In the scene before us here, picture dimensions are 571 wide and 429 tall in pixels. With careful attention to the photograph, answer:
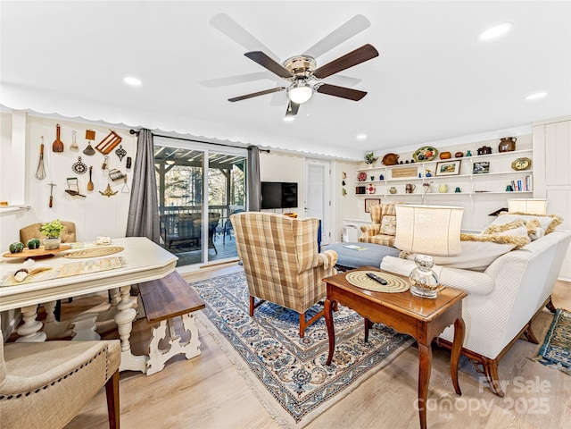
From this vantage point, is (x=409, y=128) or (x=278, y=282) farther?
(x=409, y=128)

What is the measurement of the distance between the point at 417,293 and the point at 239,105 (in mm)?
2862

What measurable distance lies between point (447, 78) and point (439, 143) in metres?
3.06

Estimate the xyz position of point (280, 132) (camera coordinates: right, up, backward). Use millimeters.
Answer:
(-90, 1498, -4426)

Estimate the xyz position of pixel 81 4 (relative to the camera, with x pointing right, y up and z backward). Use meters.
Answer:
(-1.24, 1.28, -1.47)

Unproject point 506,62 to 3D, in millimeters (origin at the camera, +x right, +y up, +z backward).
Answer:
(1933, 1332, -2111)

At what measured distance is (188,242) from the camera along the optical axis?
13.8 ft

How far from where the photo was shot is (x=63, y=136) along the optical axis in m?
3.03

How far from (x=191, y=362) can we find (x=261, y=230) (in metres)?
1.14

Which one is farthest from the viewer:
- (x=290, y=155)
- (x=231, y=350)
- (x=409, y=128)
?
(x=290, y=155)

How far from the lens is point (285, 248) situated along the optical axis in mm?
1980

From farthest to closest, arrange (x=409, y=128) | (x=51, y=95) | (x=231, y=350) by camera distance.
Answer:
(x=409, y=128) > (x=51, y=95) > (x=231, y=350)

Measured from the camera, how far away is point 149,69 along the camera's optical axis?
2.21m

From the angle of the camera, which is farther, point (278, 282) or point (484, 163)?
point (484, 163)

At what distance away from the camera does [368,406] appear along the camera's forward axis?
56.1 inches

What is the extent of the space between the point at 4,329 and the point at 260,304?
81.3 inches

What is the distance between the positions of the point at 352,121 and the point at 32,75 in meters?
3.79

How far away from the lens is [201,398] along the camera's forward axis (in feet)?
4.94

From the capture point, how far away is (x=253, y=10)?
1.51m

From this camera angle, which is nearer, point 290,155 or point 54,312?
point 54,312

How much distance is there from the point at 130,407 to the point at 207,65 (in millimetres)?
2573

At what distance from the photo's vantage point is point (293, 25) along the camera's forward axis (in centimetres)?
164

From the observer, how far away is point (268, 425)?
1311 millimetres
